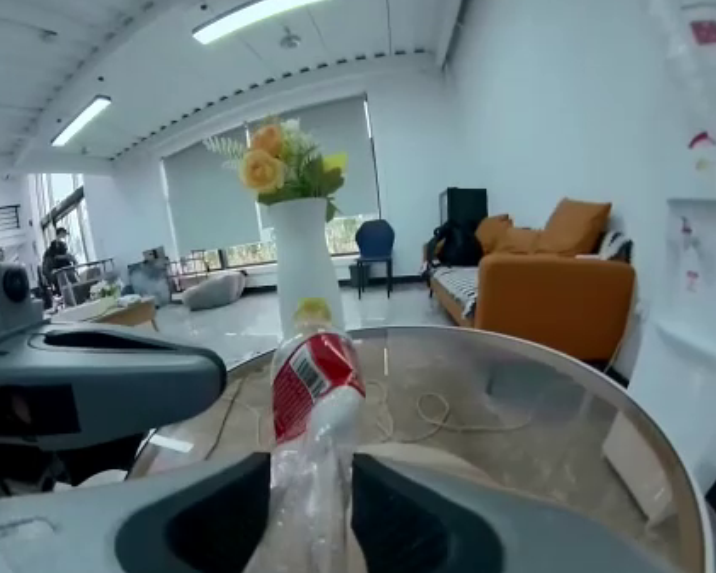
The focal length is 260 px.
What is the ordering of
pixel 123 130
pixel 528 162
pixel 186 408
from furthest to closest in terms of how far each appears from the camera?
pixel 123 130
pixel 528 162
pixel 186 408

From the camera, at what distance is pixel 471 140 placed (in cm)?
267.1

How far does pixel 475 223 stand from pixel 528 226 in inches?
33.91

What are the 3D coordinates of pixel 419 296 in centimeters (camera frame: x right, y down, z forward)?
(65.6, 10.2, 275.9)

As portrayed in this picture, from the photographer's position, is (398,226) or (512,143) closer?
(512,143)

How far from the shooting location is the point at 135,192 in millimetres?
3329

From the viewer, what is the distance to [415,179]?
3215 mm

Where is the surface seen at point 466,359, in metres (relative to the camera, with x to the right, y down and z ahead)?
(0.200, 0.127, 0.445)

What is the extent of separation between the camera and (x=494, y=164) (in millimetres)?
2220

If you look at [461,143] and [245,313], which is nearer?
[245,313]

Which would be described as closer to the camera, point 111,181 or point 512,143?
point 512,143

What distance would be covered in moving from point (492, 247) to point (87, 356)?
2.163m

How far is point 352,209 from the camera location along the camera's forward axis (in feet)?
11.415

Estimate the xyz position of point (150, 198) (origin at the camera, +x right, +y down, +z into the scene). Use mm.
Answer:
(-3329, -1603, 3373)

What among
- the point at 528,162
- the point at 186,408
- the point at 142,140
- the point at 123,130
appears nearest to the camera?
the point at 186,408

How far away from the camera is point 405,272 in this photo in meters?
3.475

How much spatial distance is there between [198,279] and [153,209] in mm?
1448

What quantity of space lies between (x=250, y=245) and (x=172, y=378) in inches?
160.71

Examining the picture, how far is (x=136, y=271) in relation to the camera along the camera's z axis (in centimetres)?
314.2

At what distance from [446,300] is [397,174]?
2258mm

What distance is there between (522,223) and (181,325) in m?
3.380

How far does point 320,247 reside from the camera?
1.052 feet

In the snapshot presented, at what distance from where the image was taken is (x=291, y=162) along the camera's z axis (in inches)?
9.72
